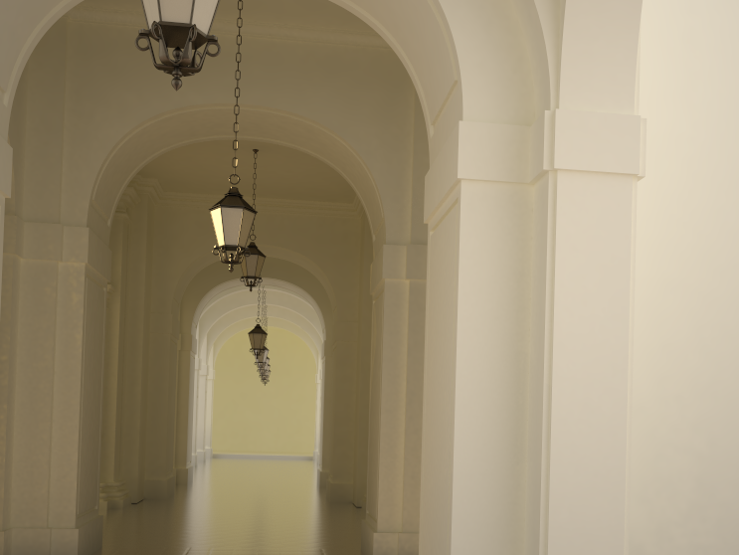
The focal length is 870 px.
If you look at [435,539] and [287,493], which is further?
[287,493]

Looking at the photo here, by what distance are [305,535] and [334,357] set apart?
7101 mm

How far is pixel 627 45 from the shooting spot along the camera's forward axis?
638 centimetres

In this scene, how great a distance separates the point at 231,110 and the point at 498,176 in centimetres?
566

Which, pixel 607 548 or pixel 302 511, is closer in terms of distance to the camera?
pixel 607 548

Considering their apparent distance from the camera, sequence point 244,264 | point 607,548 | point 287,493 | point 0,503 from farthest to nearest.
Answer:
point 287,493 → point 244,264 → point 0,503 → point 607,548

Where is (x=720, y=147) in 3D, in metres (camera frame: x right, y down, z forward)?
(3.30, -1.20, 8.35)

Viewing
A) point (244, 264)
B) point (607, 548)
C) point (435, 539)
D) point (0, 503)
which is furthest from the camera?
point (244, 264)

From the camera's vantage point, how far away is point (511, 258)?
6496mm

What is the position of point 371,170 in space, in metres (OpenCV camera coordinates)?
(0.03, -1.31, 11.17)

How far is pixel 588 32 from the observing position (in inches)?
250

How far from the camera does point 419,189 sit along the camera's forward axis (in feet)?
36.4

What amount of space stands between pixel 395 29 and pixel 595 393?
12.0 ft

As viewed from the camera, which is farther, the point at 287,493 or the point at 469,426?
the point at 287,493

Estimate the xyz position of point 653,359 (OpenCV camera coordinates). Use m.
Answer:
(2.63, 0.75, 7.95)

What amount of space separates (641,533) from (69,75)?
8.34 m

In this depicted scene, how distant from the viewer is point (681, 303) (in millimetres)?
8061

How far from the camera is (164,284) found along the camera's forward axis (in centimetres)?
1910

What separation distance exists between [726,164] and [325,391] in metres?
16.4

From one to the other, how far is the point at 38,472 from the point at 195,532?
12.0 ft

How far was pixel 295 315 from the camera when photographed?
36741mm

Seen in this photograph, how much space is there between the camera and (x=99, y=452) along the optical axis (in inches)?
453

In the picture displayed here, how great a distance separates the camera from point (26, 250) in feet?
34.2
